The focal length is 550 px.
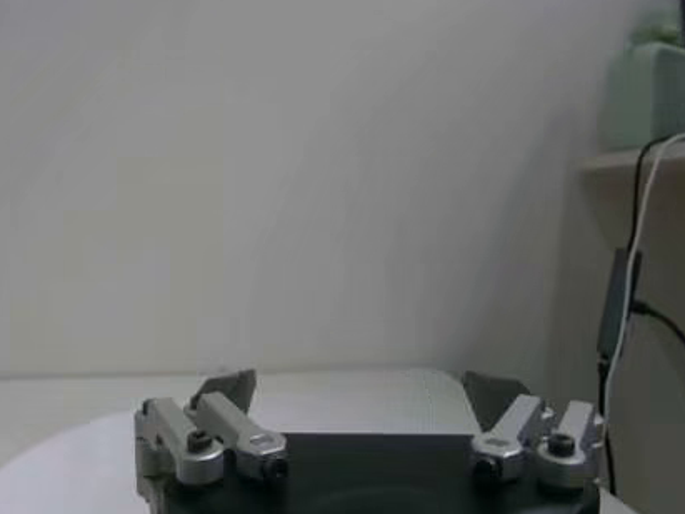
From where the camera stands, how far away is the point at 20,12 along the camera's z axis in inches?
23.70

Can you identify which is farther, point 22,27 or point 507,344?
point 507,344

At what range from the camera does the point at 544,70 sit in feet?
2.491

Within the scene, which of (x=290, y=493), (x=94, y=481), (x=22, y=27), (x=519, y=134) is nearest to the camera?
(x=290, y=493)

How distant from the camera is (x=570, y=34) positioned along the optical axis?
76.3 centimetres

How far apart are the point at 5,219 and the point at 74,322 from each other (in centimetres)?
14.1

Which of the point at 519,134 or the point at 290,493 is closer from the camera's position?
the point at 290,493

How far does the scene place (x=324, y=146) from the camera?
69.7 centimetres

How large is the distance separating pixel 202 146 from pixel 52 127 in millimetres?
169

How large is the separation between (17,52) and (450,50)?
0.526m

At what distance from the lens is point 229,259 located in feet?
2.239

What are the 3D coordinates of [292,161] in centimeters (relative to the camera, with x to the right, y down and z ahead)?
(-6.4, -12.1, 68.9)

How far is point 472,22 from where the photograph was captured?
72.7 cm

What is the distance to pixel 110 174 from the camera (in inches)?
25.12

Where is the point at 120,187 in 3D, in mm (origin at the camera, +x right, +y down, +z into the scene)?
(-263, -82, 642)

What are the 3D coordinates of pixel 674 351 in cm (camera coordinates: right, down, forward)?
(51.6, 14.7, 85.1)

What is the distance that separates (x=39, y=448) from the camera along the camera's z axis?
383 millimetres

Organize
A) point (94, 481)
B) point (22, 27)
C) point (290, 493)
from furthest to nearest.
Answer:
1. point (22, 27)
2. point (94, 481)
3. point (290, 493)

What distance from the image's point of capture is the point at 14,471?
35.4 cm

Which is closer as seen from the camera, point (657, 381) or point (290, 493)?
point (290, 493)

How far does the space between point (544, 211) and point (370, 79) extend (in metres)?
0.311

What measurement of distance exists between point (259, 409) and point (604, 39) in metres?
0.690

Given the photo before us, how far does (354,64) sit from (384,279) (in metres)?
0.282
